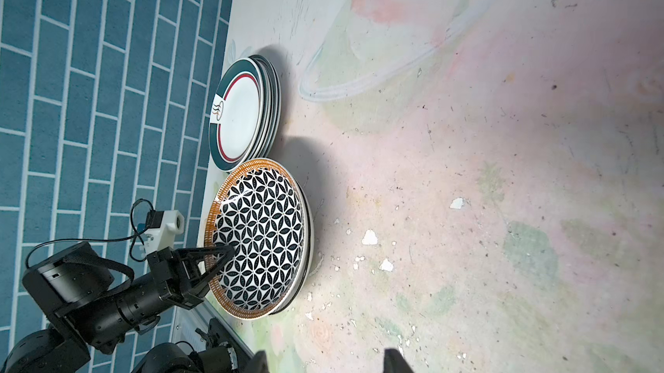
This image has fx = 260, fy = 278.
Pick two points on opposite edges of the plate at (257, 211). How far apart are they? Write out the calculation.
Real span ≈ 20.4 cm
Edges: (247, 161), (266, 314)
Apparent span = √((266 - 247)² + (314 - 161)²) = 154 px
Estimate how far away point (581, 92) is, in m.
0.192
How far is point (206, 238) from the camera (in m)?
0.434
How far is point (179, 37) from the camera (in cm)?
58.5
